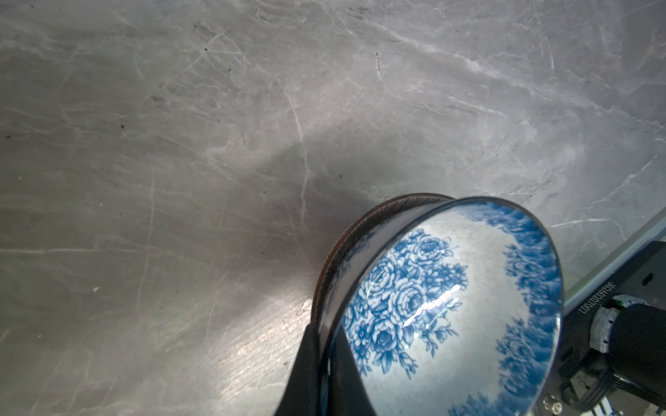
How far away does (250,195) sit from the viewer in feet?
0.511

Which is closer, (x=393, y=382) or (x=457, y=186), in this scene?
(x=393, y=382)

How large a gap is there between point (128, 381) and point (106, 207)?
0.101 m

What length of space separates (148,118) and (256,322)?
139mm

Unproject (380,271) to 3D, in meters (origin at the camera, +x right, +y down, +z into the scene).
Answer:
(0.032, 0.037, 0.133)

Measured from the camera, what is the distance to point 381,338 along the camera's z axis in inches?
5.28

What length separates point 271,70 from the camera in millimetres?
157

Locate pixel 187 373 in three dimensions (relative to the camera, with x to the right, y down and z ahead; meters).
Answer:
(-0.088, 0.102, 0.150)

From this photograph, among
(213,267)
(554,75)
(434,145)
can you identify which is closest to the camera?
(213,267)

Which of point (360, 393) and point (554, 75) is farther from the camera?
point (554, 75)

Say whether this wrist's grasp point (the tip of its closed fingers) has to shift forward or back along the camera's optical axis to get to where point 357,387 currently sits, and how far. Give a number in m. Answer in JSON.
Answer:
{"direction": "back", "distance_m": 0.031}

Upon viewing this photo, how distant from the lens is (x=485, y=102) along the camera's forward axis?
19.1 cm

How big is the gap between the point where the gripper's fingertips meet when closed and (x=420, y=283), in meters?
0.073

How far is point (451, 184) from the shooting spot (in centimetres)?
18.6

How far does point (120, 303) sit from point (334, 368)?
147 millimetres

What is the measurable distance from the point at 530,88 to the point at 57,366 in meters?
0.385

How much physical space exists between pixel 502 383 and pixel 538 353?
2.3cm

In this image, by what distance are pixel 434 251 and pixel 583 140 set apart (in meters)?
0.206

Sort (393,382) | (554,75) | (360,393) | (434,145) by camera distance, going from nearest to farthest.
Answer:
(360,393) → (393,382) → (434,145) → (554,75)

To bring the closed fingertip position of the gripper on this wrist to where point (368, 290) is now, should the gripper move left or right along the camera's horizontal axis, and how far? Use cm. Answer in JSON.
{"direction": "right", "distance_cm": 2.5}

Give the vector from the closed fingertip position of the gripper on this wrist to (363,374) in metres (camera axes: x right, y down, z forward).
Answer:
(0.021, 0.035, 0.030)

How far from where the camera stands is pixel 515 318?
12.3 centimetres

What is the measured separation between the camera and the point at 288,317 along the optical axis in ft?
0.532

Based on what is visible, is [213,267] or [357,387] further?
[213,267]

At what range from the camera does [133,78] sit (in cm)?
14.1

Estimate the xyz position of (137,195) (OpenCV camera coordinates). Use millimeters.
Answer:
(-114, -4, 143)

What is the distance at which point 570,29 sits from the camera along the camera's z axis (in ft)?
0.680
